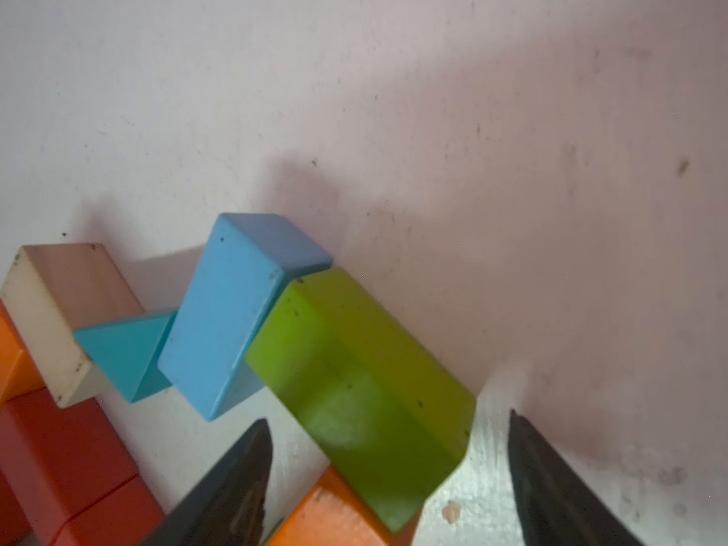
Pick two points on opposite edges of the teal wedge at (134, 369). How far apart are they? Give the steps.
True size ≈ 2.7 cm
Edges: (124, 319), (141, 399)
Apparent size = √((141 - 124)² + (399 - 319)²) = 82 px
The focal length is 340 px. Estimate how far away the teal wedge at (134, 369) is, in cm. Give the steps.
Distance = focal length × true size / apparent size = 340 × 2.7 / 82 = 11.2 cm
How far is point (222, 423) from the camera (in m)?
0.144
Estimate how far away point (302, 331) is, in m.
0.090
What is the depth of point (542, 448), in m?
0.079
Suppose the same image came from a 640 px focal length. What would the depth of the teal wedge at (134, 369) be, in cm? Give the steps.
Distance = focal length × true size / apparent size = 640 × 2.7 / 82 = 21.1 cm
